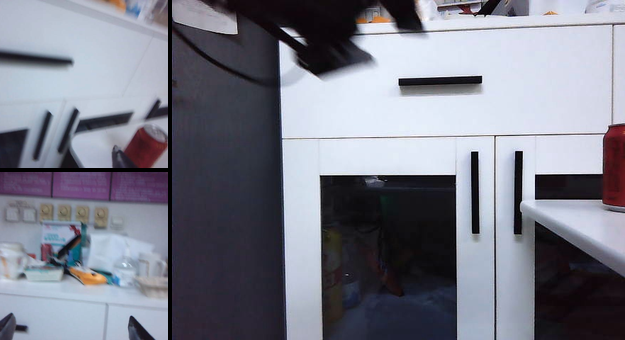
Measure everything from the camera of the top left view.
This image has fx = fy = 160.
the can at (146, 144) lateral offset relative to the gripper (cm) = right 17.1
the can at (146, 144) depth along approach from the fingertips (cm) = 15.9
